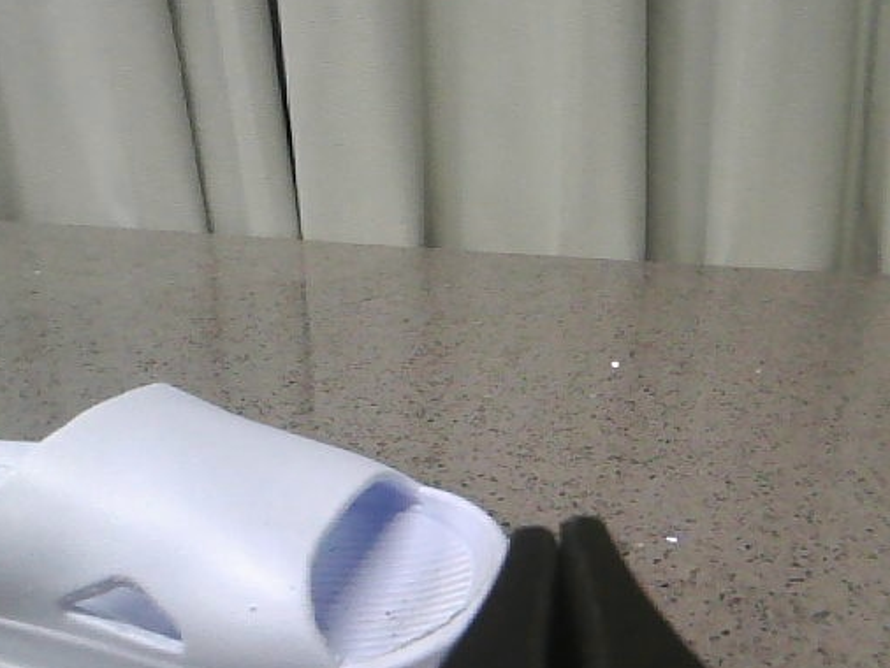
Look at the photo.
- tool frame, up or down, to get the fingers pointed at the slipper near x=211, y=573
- down
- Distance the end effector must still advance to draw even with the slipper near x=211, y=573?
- about 3.0 in
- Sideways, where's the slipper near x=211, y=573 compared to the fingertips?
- 3.3 in left
